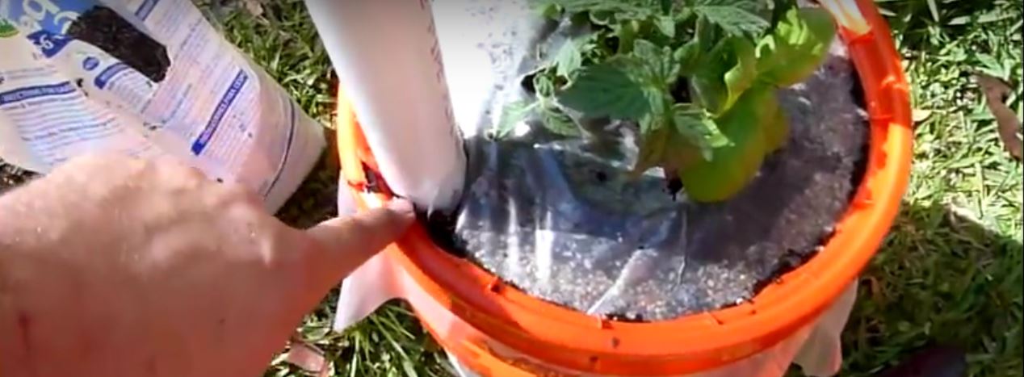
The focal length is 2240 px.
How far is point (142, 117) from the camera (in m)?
1.269
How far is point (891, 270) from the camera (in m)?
1.395
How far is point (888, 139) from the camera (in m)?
1.139
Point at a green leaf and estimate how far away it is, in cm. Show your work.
Pixel: (738, 148)
Endpoints: (700, 201), (773, 88)
Size in pixels = sqrt((773 - 700)**2 + (201 - 88)**2) = 135 px
Actual size ~ 6.5 cm
Distance from the camera = focal length * actual size / size in pixels = 2240 * 6.5 / 135 = 107.9 cm
